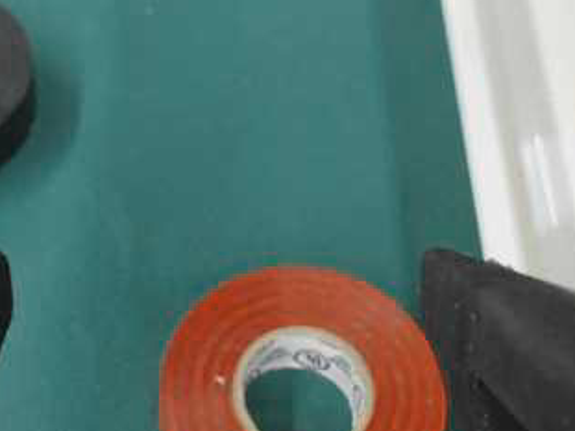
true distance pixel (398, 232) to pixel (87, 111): 10.2 cm.
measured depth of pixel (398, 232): 35.3 cm.
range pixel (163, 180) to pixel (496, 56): 11.7 cm.
